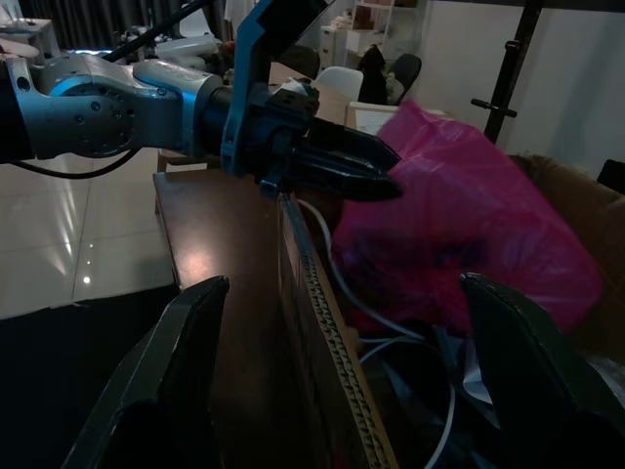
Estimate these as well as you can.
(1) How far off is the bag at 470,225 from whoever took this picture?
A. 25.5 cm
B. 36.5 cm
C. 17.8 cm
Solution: A.
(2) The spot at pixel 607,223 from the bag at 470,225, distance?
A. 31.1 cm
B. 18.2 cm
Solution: B.
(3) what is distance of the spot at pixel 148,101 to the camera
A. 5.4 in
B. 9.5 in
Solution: B.
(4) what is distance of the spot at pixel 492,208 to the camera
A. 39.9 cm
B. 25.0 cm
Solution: B.
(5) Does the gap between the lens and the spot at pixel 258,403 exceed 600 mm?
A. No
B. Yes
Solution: A.
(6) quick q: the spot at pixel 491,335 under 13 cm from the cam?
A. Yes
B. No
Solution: A.
